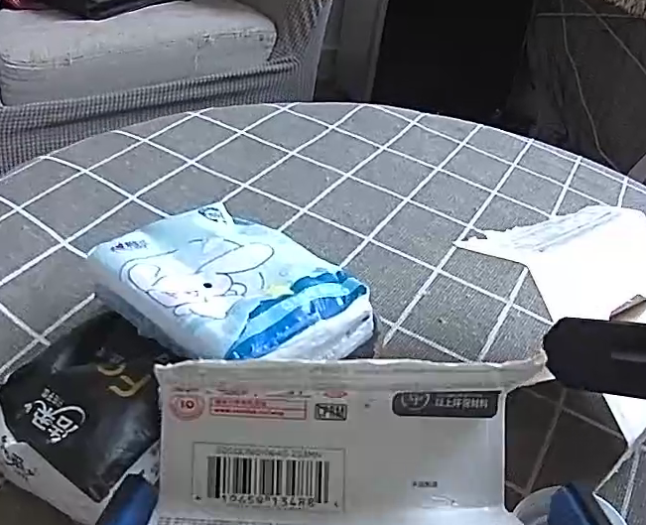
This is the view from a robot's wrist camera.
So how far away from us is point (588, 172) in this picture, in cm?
It's 34.4 centimetres away.
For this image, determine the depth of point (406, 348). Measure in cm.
Around 20.9 centimetres.
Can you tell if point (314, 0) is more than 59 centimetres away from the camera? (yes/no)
yes
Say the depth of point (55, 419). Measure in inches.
Somewhere near 5.6 inches.
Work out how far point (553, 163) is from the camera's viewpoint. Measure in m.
It's 0.345 metres away.
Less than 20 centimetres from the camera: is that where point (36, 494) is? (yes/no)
yes
